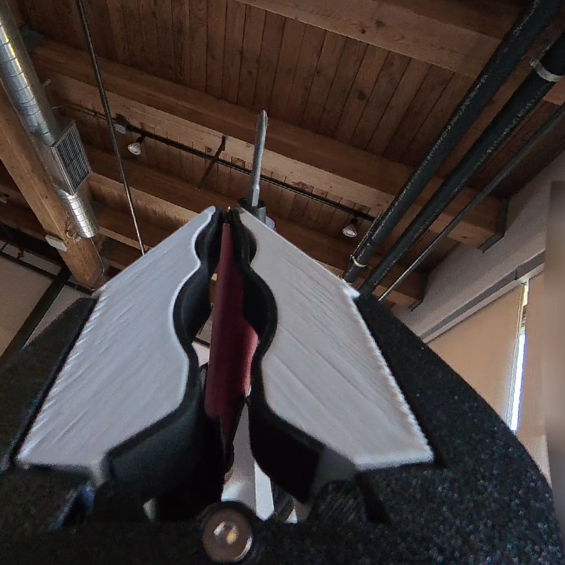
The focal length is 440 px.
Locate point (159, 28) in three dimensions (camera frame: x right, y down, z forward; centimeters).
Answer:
(-88.1, -180.0, 284.9)

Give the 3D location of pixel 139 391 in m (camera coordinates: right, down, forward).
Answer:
(-0.025, 0.018, 0.073)

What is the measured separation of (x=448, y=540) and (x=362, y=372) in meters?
0.03

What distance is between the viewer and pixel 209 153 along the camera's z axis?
3877 millimetres

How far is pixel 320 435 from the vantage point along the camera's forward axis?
0.229 feet

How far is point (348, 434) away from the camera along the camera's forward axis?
71 millimetres

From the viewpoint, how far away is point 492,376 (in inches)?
111.15

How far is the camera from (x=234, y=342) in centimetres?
16.4

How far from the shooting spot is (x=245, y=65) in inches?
114.81

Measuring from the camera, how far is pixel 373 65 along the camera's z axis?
2.64m

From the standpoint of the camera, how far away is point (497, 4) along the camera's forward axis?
7.037 ft

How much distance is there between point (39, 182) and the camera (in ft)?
13.58

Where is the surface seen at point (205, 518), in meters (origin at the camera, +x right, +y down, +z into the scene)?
(-0.011, 0.032, 0.061)
